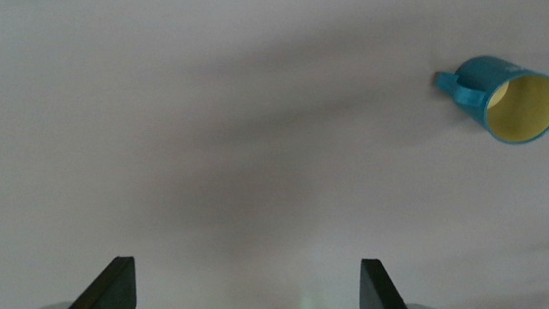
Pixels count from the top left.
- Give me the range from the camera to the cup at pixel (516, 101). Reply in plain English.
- The camera sees the cup at pixel (516, 101) at a depth of 46.1 centimetres.
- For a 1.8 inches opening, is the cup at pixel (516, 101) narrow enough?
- No.
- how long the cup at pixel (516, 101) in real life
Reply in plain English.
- A ruler laid along the cup at pixel (516, 101) would read about 11.6 centimetres.
